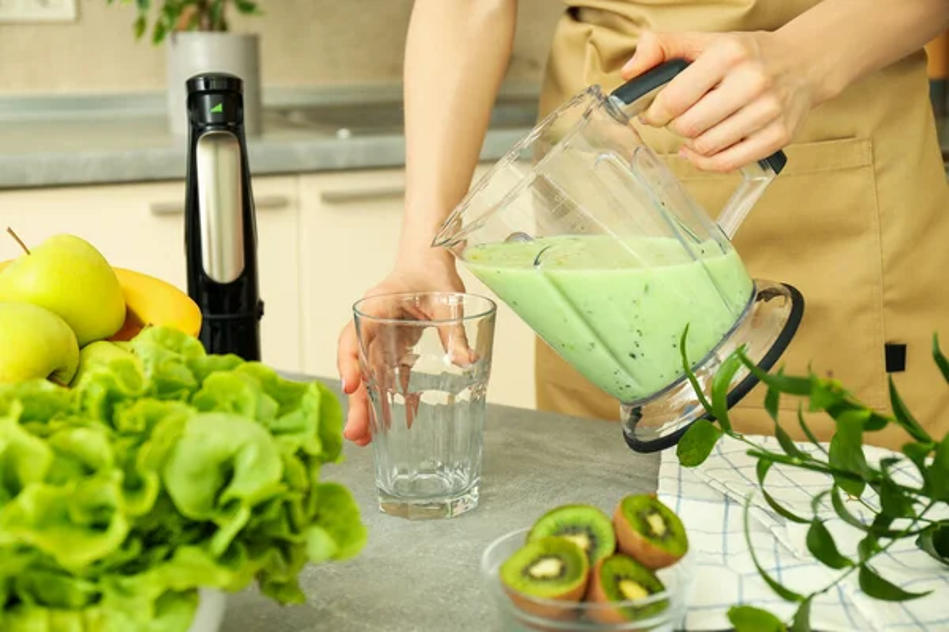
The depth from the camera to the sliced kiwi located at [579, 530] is 0.95 m.
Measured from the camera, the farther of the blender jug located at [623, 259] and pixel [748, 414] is pixel [748, 414].
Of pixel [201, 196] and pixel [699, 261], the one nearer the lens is pixel [699, 261].
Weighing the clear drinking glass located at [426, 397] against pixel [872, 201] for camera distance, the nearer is the clear drinking glass located at [426, 397].
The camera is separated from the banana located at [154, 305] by 1.17 m.
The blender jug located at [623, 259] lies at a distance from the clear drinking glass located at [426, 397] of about 0.15 m.
